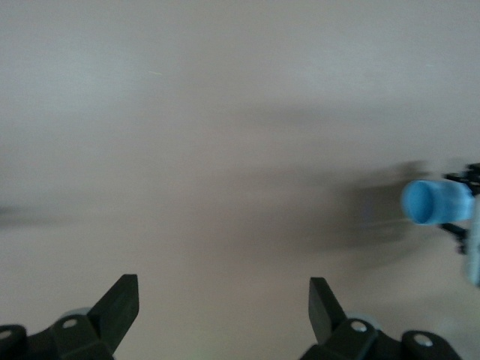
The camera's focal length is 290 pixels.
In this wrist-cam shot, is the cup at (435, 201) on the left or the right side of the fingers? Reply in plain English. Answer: That's right.
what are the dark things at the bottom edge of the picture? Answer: they're the two black fingers of the gripper.
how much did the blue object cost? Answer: i can't tell its price from the photo.
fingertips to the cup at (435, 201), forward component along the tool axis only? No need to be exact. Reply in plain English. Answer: 11 inches from the fingertips.
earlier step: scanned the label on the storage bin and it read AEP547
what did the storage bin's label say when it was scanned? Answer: it read AEP547
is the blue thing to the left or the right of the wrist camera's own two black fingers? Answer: right
